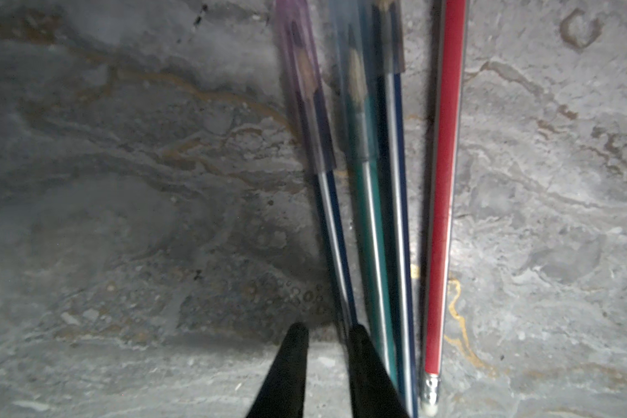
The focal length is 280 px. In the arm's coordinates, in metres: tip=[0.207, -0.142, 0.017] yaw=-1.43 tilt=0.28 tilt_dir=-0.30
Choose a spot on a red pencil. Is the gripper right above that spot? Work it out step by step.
Red pencil: pixel (446, 166)
Where the gripper would land: (326, 321)
Error right in the image ~ 0.040 m
Error up in the image ~ 0.056 m
Image right, in the arm's axes = (cos(yaw), sin(yaw)) = (cos(-1.43), sin(-1.43)) = (0.140, -0.990)
Image up, in the arm's axes = (-sin(yaw), cos(yaw)) = (0.990, 0.140)
Move = error right * image right + error up * image up = 0.040 * (0.140, -0.990) + 0.056 * (0.990, 0.140) = (0.061, -0.032) m
Goal = tip + move = (0.207, -0.142) + (0.061, -0.032) = (0.268, -0.174) m
Distance to move = sqrt(0.061**2 + (-0.032)**2) = 0.069 m
Lined up (within 0.02 m)? 0.069 >= 0.02, so no
